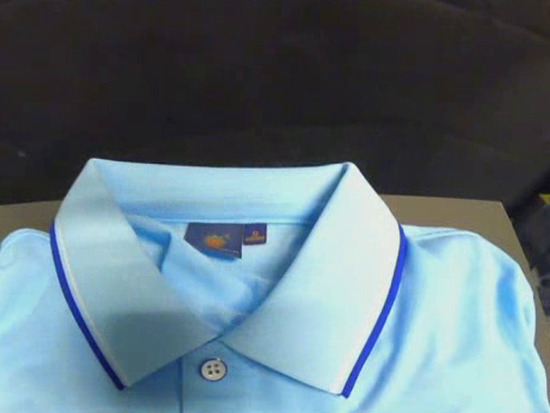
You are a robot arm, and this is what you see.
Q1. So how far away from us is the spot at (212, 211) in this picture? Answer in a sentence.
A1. The estimated depth of the spot at (212, 211) from the camera is 0.201 metres.

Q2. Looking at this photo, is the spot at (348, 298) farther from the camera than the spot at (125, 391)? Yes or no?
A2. yes

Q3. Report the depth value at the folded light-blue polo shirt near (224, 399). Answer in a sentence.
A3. From the viewpoint of this photo, the folded light-blue polo shirt near (224, 399) is 0.128 metres away.

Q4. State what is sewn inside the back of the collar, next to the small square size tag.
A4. a dark blue label with an orange logo

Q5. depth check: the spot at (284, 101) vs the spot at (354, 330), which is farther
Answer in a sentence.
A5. Checking the spot at (284, 101) against the spot at (354, 330), the farther from the camera turns out to be the spot at (284, 101).

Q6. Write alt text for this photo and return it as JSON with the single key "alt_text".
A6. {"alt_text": "A light blue polo shirt with blue and white collar trim lying on a flat surface against a dark background."}

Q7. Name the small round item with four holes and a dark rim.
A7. a button

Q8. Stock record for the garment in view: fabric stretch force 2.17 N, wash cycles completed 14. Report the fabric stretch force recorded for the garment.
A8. The recorded fabric stretch force is 2.17 N.

